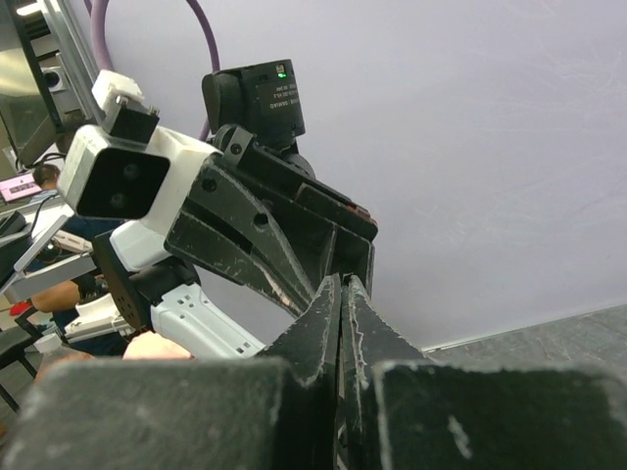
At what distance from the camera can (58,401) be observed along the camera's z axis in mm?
34

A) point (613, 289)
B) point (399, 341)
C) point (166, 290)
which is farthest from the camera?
point (613, 289)

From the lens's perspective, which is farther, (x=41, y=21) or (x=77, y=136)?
(x=41, y=21)

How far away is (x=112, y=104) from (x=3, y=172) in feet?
14.828

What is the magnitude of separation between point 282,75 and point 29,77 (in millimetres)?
456

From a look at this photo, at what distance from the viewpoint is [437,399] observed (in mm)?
31

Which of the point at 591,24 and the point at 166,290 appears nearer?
the point at 166,290

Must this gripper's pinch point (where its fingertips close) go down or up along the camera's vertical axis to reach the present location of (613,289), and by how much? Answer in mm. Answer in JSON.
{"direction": "down", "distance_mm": 76}

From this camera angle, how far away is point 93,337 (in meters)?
1.242

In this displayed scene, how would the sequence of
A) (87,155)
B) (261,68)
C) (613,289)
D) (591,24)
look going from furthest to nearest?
(613,289), (591,24), (261,68), (87,155)

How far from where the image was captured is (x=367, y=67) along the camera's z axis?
0.634 metres

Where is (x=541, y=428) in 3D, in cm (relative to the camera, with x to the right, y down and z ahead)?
(1.7, 1.4, 2.9)

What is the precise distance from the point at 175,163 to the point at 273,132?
8.1 cm

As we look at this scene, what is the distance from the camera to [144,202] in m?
0.235

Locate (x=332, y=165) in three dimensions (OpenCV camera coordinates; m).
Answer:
(0.033, -0.112, 0.689)

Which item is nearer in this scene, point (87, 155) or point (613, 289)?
point (87, 155)

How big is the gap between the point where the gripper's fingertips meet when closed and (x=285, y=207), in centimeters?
8.4

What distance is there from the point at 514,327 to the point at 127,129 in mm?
718

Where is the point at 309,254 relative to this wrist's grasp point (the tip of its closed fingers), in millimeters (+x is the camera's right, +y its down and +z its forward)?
(-12, -7, 76)

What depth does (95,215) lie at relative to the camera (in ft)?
0.733

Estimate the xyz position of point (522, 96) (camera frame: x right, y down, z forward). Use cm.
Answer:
(31.6, -20.9, 61.4)

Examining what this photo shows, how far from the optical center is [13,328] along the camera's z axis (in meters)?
2.198

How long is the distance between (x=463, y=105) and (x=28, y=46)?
594 millimetres

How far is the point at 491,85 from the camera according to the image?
61.6 centimetres

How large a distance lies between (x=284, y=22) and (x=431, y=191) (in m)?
0.343

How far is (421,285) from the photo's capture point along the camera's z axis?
2.398 feet

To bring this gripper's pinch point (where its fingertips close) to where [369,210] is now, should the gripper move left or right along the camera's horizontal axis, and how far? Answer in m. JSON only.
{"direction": "right", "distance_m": 0.085}
